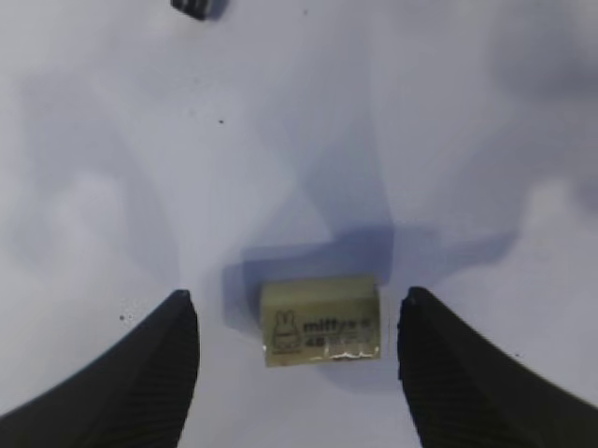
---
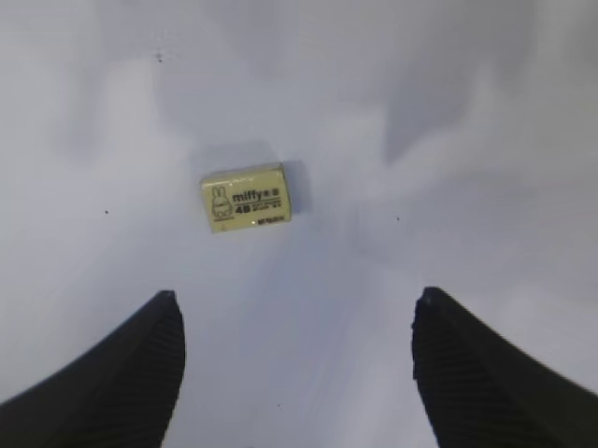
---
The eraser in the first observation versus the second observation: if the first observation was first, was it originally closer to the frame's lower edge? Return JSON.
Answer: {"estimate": "yes"}
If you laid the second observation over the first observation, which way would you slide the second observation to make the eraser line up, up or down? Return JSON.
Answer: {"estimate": "down"}
